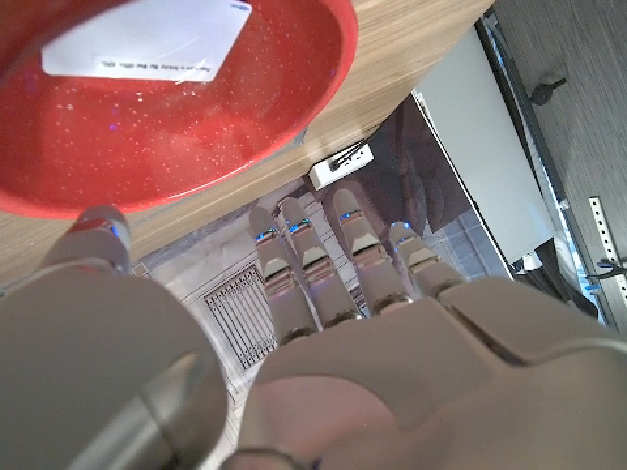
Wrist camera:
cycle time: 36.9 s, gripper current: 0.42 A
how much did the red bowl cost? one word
Unknown
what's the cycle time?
The cycle time is 36.9 s.
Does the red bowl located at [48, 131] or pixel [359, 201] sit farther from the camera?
Pixel [359, 201].
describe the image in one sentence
A grey robot hand with its fingers extended is next to a speckled red bowl holding a white card with printed text, on a wood-look surface with a power outlet and floor visible beyond.
